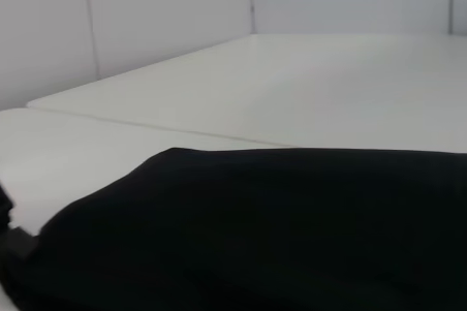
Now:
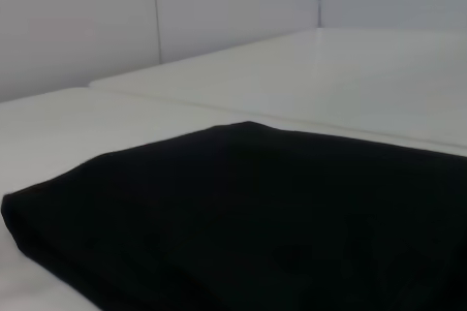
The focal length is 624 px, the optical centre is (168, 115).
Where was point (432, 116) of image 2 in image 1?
[340, 124]
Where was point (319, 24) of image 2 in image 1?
[253, 30]
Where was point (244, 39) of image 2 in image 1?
[180, 49]
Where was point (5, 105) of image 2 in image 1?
out of view
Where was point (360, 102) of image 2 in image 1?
[278, 112]
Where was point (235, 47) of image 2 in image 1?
[172, 56]
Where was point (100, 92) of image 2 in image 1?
[36, 111]
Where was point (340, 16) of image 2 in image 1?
[272, 21]
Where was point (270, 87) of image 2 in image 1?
[198, 99]
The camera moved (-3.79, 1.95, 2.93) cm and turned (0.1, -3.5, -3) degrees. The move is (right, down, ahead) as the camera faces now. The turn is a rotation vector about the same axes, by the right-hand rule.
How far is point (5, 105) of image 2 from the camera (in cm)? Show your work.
Match in image 1: out of view, so can't triangulate
Depth ≈ 81.4 cm
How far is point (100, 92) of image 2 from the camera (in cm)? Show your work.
Match in image 1: (36, 111)
Lens distortion: small
Without the rotation = (36, 111) rotated by (-0.1, 3.5, 3) degrees = (76, 106)
Disparity in x = 76 - 100 = -24 px
Pixels from centre = 76 - 168 = -92 px
Depth = (focal length · move right - pixels from centre · move ahead) / disparity = (624 · (-3.79) - (-92) · 2.93) / (-24) = (-2364.96 - (-269.56)) / (-24) = -2095.4 / (-24) = 87.3 cm
